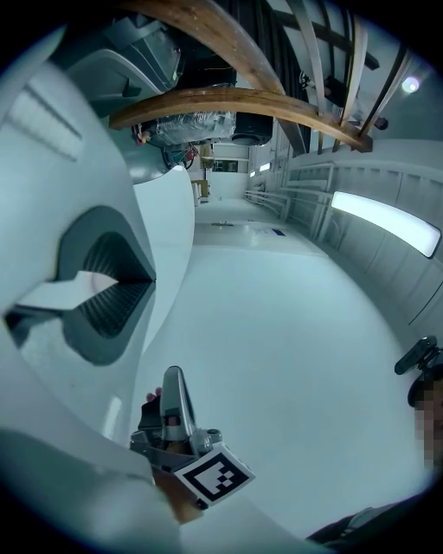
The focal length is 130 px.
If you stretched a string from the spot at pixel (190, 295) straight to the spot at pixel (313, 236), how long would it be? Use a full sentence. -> The actual distance between the spot at pixel (190, 295) and the spot at pixel (313, 236) is close to 1827 mm.
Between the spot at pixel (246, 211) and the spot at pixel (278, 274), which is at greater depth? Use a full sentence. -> Comparing how far the spot at pixel (246, 211) and the spot at pixel (278, 274) are from the camera, the farther is the spot at pixel (246, 211).
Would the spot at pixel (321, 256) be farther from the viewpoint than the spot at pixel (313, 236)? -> No.
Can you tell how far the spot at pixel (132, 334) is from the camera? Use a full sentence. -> Judging by eye, the spot at pixel (132, 334) is 66 mm from the camera.
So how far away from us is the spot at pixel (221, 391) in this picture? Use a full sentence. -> The spot at pixel (221, 391) has a depth from the camera of 347 mm.
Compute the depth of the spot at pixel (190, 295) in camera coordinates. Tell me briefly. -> The spot at pixel (190, 295) sits 686 mm from the camera.
